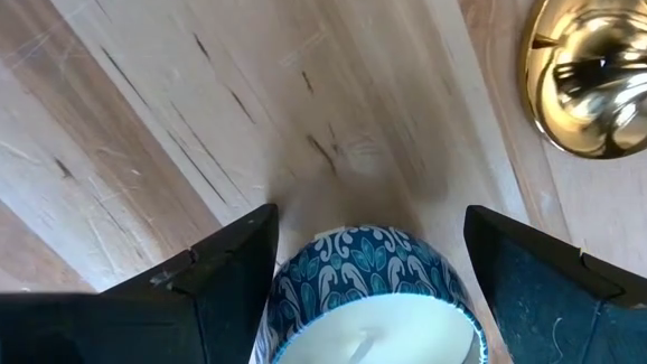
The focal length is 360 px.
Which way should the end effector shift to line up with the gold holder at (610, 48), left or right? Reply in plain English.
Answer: right
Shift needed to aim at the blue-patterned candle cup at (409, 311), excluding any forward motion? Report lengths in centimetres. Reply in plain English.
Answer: The offset is 0.7 cm right and 1.2 cm down.
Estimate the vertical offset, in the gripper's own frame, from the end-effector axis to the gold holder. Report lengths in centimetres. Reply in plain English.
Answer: A correction of 5.2 cm up.
